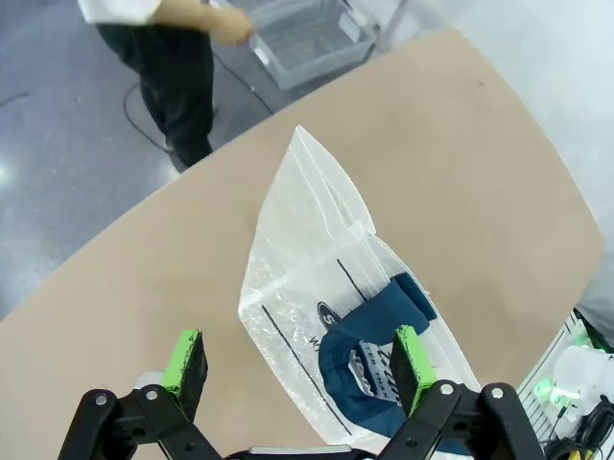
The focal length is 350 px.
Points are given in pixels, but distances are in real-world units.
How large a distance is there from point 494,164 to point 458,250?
0.178m

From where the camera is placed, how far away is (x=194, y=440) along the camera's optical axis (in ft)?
0.247

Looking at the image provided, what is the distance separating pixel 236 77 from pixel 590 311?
2106mm

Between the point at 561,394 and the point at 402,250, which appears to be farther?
the point at 561,394

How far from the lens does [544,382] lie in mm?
616

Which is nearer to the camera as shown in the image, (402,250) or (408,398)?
(408,398)

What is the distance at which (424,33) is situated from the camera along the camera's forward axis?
1411 mm

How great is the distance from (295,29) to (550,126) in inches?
49.92

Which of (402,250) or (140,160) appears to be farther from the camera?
(140,160)

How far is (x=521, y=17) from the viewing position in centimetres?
95.5

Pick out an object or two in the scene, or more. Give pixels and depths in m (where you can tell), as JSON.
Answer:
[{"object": "bag", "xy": [317, 278]}, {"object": "grey basket", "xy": [309, 36], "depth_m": 1.522}]

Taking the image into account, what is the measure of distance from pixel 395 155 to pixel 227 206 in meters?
0.253

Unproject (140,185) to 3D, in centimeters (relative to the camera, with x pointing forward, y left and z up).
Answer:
(131.5, 68.5, 20.4)

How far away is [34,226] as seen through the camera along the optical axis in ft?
3.948

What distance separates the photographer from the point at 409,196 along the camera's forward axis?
487 millimetres

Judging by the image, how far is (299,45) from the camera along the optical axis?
1.506 metres

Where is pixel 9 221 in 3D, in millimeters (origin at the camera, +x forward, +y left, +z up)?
(1178, 1368, 60)

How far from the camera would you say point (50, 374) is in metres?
0.364
